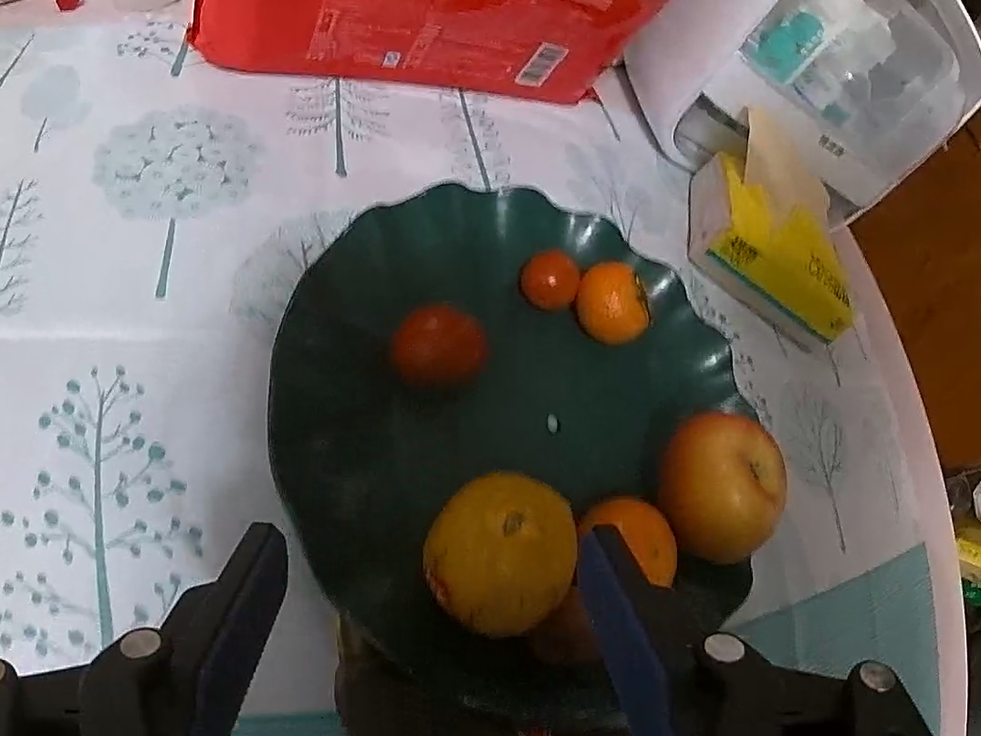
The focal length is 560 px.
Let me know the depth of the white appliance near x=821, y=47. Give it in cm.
31.5 cm
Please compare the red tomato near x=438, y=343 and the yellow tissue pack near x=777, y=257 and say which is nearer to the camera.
The red tomato
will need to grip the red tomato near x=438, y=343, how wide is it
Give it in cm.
3.7 cm
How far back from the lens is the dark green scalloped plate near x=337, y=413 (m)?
0.203 m
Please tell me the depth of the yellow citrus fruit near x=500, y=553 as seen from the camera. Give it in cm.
16.4 cm
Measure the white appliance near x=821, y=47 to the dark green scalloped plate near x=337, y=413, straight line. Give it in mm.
484 mm
